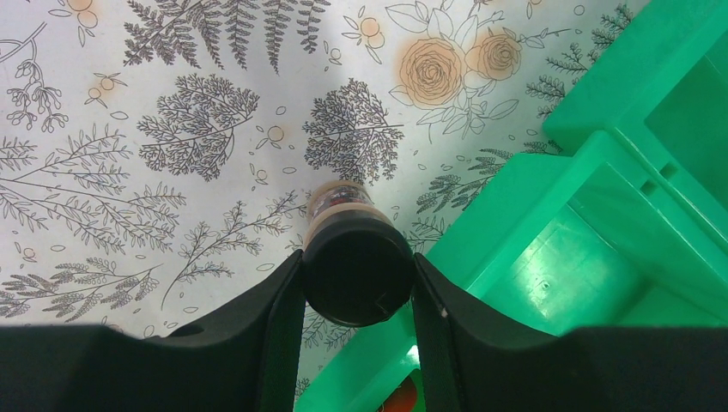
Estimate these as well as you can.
Could you estimate how far pixel x=373, y=152 is from the camera, in mm?
223
what is distance of pixel x=194, y=118 to the camera
Answer in mm.
211
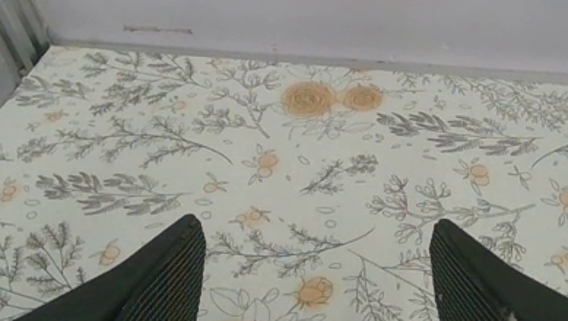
Could you estimate how far pixel x=411, y=149 is from the camera, in mm?
416
what is distance of pixel x=339, y=203 to the camera
Answer in mm.
392
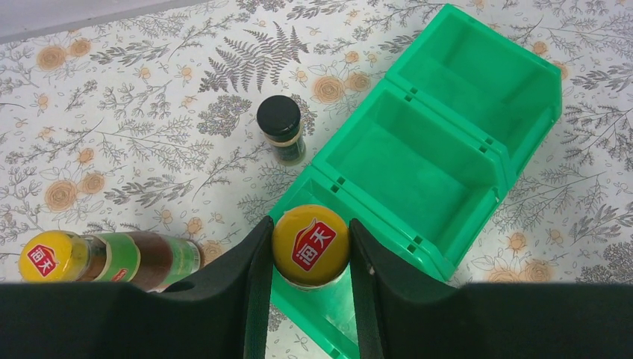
Could you estimate how far pixel x=64, y=174 is from the camera, in mm?
398
what is distance of pixel x=59, y=182 to the camera
Answer in mm.
395
